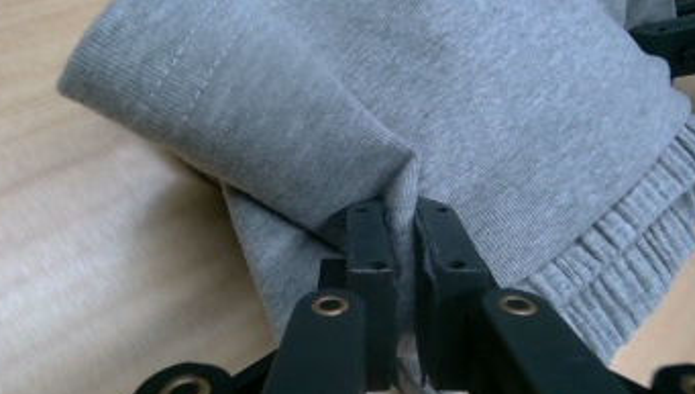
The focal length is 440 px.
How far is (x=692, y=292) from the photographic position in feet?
0.562

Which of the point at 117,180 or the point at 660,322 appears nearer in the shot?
the point at 117,180

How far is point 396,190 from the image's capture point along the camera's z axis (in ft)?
0.329

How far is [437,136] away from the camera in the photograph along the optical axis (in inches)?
4.27

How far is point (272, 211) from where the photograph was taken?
10.3 centimetres

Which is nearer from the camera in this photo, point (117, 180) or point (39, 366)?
point (39, 366)

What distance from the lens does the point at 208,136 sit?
0.085 metres

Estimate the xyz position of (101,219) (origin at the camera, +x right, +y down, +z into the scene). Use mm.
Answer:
(-63, 6, 112)

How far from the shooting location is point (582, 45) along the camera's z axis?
0.142 m

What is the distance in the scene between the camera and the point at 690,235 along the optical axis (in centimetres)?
14.8

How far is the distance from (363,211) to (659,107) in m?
0.112

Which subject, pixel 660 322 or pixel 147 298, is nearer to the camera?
pixel 147 298

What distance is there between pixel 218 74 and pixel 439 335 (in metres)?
0.062

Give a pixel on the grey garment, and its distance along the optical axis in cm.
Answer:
(491,78), 11.6 cm

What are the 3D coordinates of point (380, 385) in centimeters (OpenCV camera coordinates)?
(0.6, 3.3, 7.7)

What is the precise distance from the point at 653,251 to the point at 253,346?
0.398 ft

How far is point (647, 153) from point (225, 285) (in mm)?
131

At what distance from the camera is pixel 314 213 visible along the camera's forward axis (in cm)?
10.0
